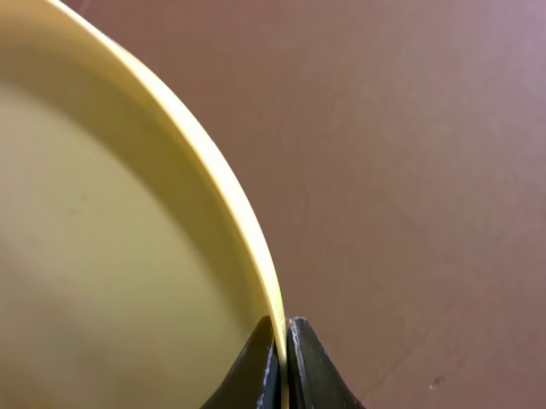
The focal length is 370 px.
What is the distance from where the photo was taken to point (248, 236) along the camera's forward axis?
92 millimetres

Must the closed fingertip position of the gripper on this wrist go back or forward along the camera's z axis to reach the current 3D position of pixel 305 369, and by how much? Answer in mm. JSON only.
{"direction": "back", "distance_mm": 29}

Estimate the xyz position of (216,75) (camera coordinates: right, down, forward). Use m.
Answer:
(-0.073, -0.167, 0.479)

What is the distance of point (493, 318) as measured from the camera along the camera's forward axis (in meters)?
0.386

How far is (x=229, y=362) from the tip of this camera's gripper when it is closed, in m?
0.026

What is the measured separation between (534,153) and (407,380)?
281mm

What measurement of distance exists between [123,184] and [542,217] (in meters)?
0.406

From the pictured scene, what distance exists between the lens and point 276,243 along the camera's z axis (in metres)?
0.464

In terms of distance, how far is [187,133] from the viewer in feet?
0.280

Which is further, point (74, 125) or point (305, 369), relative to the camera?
point (74, 125)

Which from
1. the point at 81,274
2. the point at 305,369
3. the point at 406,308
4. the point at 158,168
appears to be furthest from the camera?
the point at 406,308

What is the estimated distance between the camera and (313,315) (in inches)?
17.84

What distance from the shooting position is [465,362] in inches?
15.66

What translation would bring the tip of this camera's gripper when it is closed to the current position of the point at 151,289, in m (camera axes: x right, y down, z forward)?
(-0.038, -0.009, 0.016)

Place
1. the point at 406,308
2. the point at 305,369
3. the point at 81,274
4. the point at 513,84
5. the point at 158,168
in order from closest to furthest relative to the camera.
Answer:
the point at 305,369
the point at 158,168
the point at 81,274
the point at 513,84
the point at 406,308

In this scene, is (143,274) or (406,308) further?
(406,308)

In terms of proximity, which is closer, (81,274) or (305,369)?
(305,369)

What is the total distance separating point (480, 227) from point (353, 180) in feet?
0.473

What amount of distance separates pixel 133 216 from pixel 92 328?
53mm

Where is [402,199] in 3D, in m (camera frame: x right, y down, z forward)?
(0.145, -0.006, 0.410)

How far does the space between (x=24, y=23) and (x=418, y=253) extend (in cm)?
40.1

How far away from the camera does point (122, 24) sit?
52.8 cm

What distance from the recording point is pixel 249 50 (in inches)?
18.15

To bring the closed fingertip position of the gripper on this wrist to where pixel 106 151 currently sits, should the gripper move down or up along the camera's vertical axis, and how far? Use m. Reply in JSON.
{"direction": "up", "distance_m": 0.048}

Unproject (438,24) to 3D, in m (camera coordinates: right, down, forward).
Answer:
(0.174, -0.190, 0.380)

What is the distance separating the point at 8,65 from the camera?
9.4cm

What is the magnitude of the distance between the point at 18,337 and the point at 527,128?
16.98 inches
